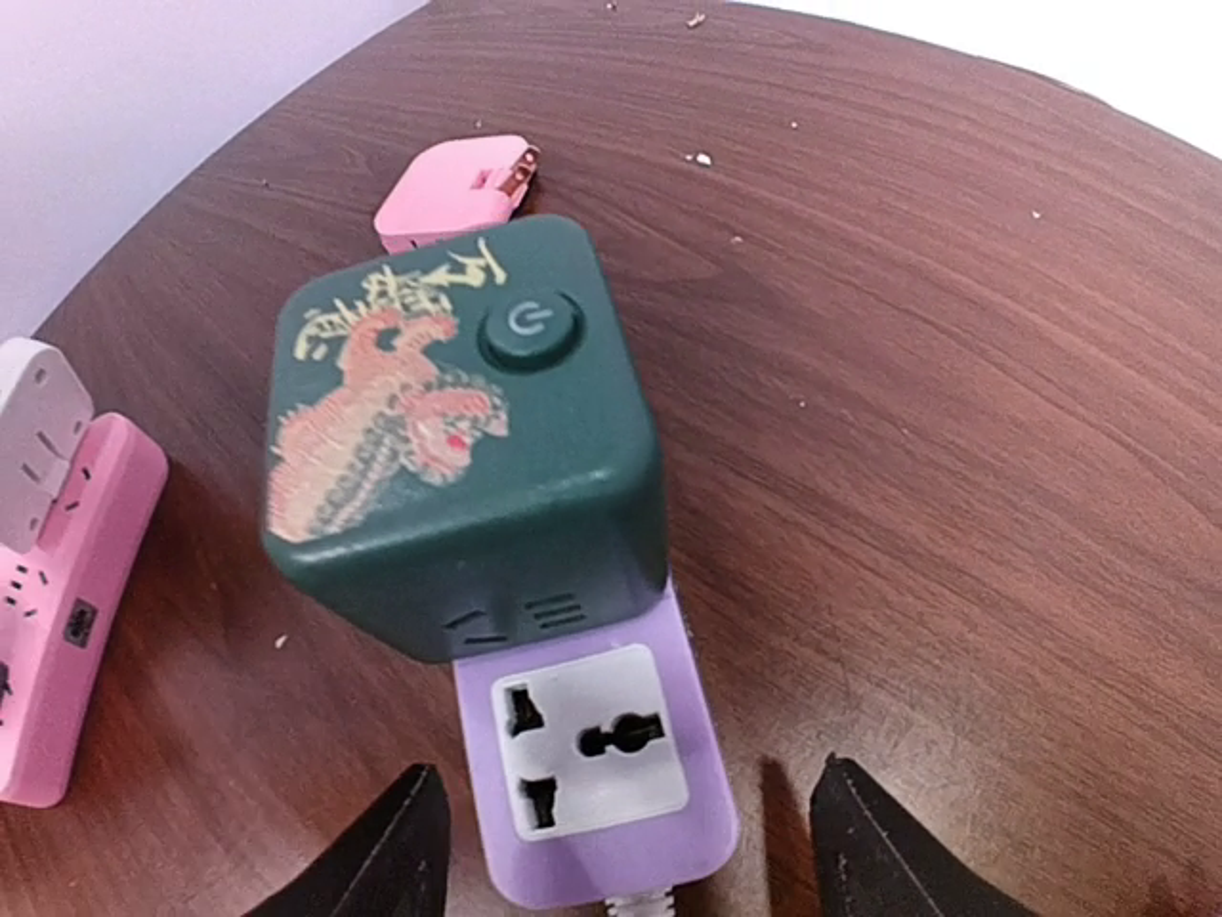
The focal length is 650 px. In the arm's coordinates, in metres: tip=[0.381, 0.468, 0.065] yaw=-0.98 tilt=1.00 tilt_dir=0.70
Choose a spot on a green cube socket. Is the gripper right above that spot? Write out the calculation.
Green cube socket: at (468, 501)
Going straight down, the gripper lands at: (649, 805)
Offset right in the picture ≈ -0.012 m
Offset up in the picture ≈ 0.033 m
Picture right, in the arm's axes = (cos(yaw), sin(yaw)) = (cos(-0.98), sin(-0.98)) = (0.557, -0.830)
Picture up, in the arm's axes = (-sin(yaw), cos(yaw)) = (0.830, 0.557)
Move = offset right × picture right + offset up × picture up = -0.012 × (0.557, -0.830) + 0.033 × (0.830, 0.557) = (0.021, 0.028) m
Goal = tip + move = (0.381, 0.468) + (0.021, 0.028) = (0.402, 0.496) m
Length of the move = √(0.021² + 0.028²) = 0.035 m
Lined up (within 0.02 m)? 0.035 ≥ 0.02, so no
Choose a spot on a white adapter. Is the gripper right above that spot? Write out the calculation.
White adapter: at (592, 765)
Going straight down, the gripper lands at: (649, 805)
Offset right in the picture ≈ -0.010 m
Offset up in the picture ≈ 0.008 m
Picture right, in the arm's axes = (cos(yaw), sin(yaw)) = (cos(-0.98), sin(-0.98)) = (0.557, -0.830)
Picture up, in the arm's axes = (-sin(yaw), cos(yaw)) = (0.830, 0.557)
Move = offset right × picture right + offset up × picture up = -0.010 × (0.557, -0.830) + 0.008 × (0.830, 0.557) = (0.001, 0.013) m
Goal = tip + move = (0.381, 0.468) + (0.001, 0.013) = (0.382, 0.481) m
Length of the move = √(0.001² + 0.013²) = 0.013 m
Lined up (within 0.02 m)? 0.013 < 0.02, so yes
